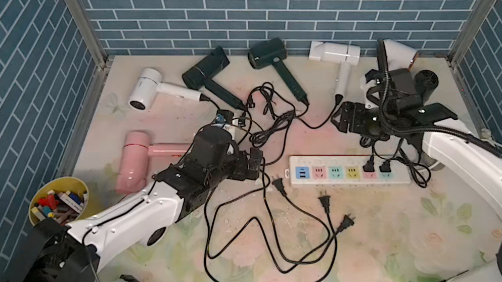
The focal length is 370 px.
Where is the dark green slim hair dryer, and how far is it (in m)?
(199, 77), 1.118 m
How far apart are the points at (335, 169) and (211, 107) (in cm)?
40.6
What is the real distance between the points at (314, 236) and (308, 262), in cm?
5.8
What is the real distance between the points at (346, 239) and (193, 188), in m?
0.431
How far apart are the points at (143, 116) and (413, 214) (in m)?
0.772
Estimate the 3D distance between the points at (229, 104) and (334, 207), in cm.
41.2
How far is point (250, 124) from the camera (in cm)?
106.4
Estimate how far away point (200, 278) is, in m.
0.809
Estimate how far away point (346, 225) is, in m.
0.876
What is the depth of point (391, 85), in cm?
67.6
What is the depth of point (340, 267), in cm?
82.5
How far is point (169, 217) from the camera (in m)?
0.585
